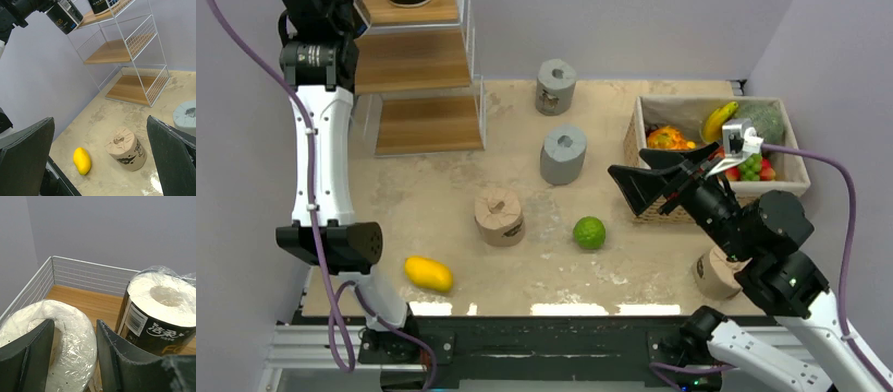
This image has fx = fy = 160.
How far must I translate sideways so my jaws align with the upright black roll @ (x=167, y=316)? Roughly is fine.
Answer:
10 cm right
